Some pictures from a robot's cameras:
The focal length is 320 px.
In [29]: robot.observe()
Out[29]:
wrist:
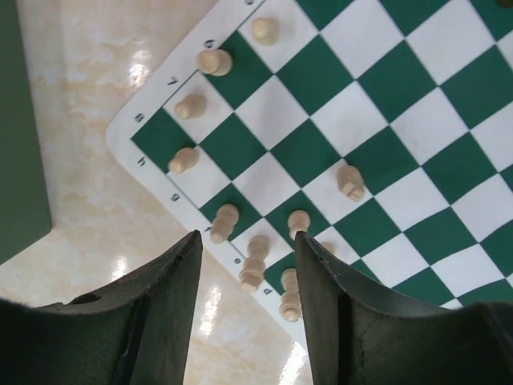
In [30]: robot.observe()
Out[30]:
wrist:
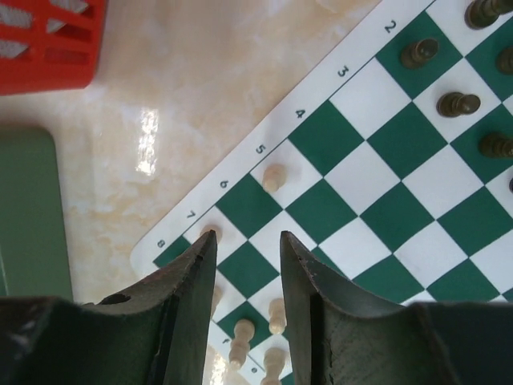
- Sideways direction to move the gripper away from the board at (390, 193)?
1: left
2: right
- 1
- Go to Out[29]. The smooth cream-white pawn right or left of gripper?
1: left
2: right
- 1
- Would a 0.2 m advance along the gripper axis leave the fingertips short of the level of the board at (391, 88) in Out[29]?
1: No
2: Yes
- 1
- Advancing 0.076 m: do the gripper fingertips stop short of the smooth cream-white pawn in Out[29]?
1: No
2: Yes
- 2
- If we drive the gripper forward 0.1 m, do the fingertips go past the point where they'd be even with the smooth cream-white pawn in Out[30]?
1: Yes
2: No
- 1
